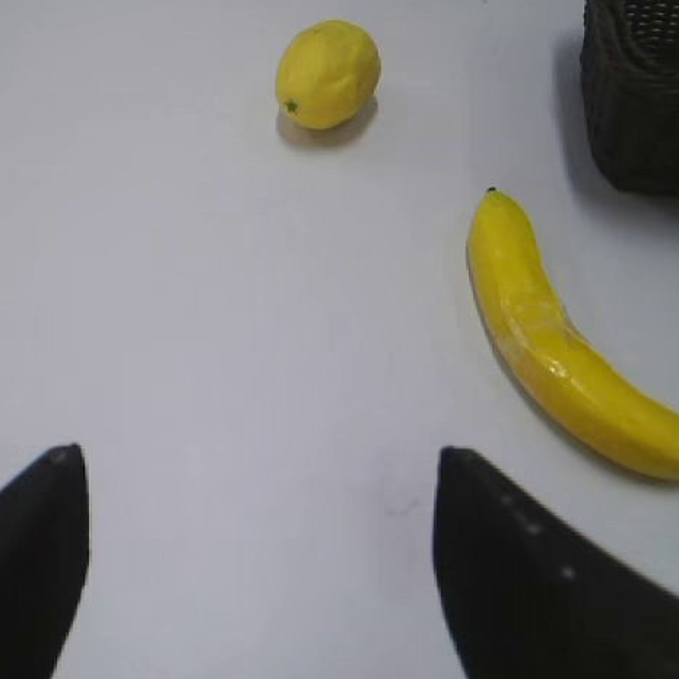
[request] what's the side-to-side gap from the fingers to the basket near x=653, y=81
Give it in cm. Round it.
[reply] 22 to the right
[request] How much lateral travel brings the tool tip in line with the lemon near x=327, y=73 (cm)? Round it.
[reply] 5 to the right
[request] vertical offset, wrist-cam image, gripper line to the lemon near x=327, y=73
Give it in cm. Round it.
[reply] 5 up
